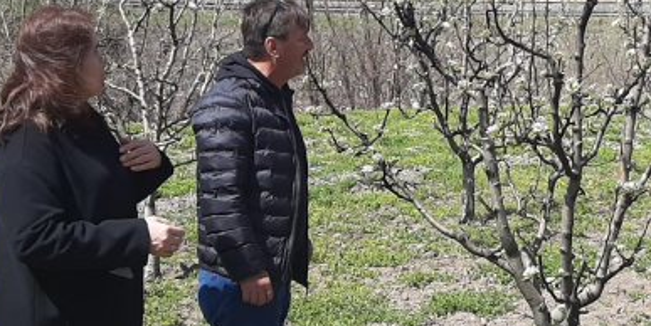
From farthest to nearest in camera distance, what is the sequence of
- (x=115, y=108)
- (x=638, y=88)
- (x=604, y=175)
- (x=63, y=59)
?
1. (x=604, y=175)
2. (x=115, y=108)
3. (x=638, y=88)
4. (x=63, y=59)

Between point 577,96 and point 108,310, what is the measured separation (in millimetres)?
1945

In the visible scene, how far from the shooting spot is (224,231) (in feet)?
11.6

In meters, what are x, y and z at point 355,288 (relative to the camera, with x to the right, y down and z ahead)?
(0.24, 1.00, 7.55)

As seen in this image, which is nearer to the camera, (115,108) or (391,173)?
(391,173)

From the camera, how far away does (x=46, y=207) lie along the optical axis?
3.15 m

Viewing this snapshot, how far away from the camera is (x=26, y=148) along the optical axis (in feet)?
10.5

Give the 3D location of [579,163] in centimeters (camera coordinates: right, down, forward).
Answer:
(111, 0, 407)

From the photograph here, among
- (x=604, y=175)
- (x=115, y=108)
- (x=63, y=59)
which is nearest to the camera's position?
(x=63, y=59)

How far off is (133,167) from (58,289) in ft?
1.76

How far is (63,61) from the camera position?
3.29 meters

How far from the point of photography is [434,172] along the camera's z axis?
11635mm

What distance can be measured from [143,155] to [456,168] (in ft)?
28.1

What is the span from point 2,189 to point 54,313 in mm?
433

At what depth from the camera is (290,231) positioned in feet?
12.2

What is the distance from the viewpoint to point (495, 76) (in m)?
3.99

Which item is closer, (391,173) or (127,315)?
(127,315)

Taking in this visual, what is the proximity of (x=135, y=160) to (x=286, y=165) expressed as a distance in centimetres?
56

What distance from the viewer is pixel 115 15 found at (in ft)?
62.8

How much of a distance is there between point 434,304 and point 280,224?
3467 mm

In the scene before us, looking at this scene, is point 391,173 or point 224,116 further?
point 391,173

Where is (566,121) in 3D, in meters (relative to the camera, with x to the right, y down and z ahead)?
(1.02, -0.18, 3.96)

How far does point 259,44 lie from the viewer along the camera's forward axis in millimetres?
3733
